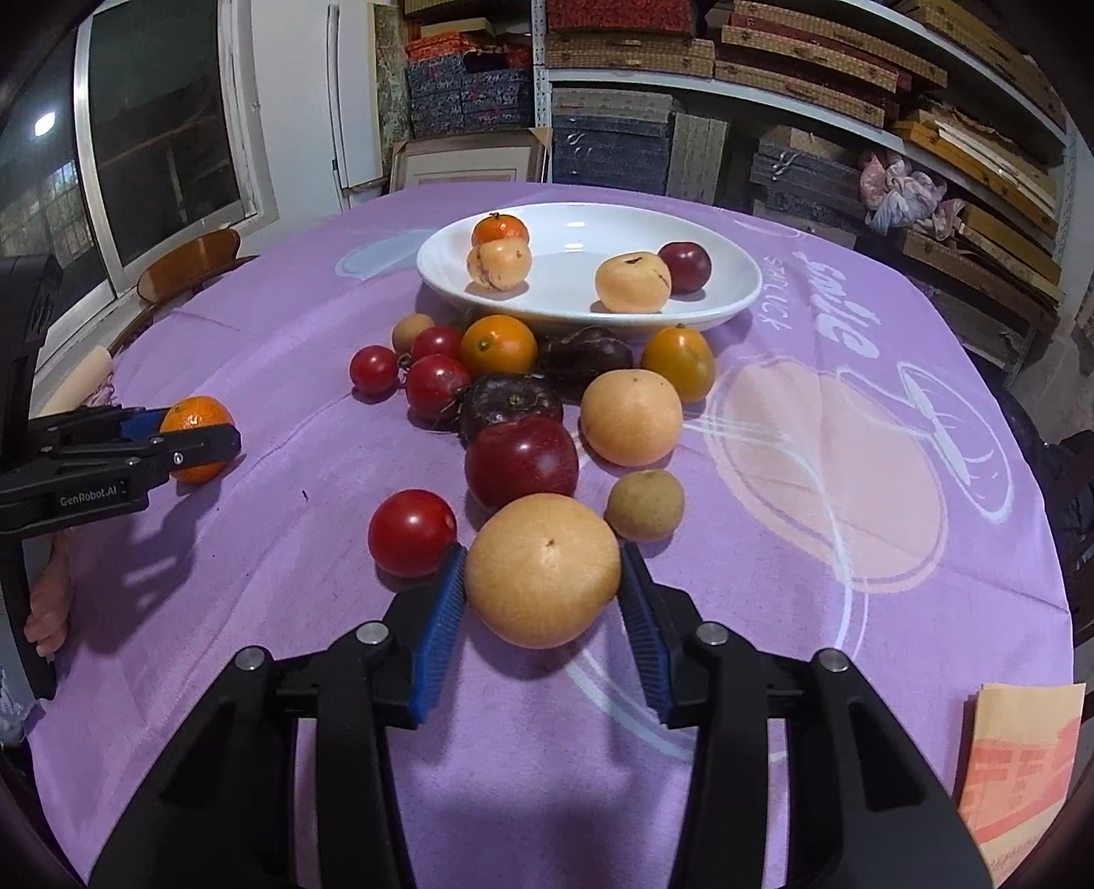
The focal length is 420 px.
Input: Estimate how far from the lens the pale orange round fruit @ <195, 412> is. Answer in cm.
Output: About 16.0 cm from the camera.
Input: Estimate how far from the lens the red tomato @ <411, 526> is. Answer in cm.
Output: About 13.0 cm from the camera.
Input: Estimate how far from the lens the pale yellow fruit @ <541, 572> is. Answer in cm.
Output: About 10.3 cm from the camera.
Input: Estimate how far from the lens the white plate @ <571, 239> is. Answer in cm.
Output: About 36.4 cm from the camera.
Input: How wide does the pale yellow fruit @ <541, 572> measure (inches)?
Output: About 1.6 in across.
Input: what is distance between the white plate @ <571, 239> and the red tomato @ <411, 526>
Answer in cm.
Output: The distance is about 33.3 cm.
